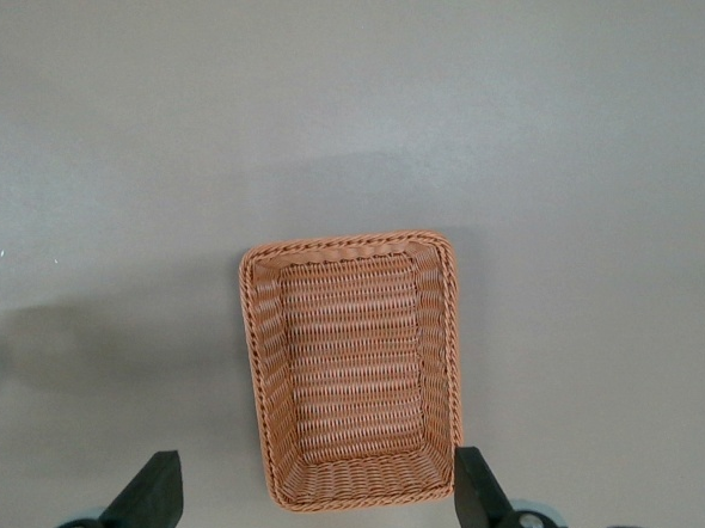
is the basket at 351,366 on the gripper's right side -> Yes
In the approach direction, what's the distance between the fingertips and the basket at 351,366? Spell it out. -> Forty-two centimetres
